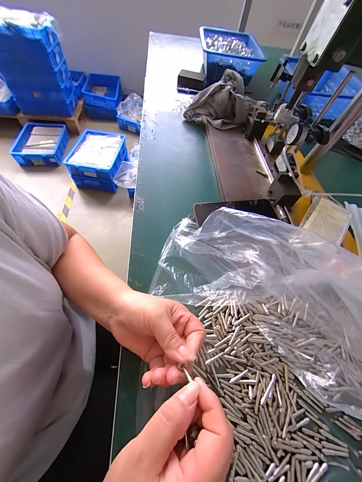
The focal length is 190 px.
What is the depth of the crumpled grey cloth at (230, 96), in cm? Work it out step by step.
Opposite edges: (187, 121), (241, 76)
True span ≈ 20.6 cm
Span in the image = √((241 − 187)² + (121 − 76)²) = 70 px
Distance from the camera = focal length × true span / span in the image = 190 × 20.6 / 70 = 55.9 cm
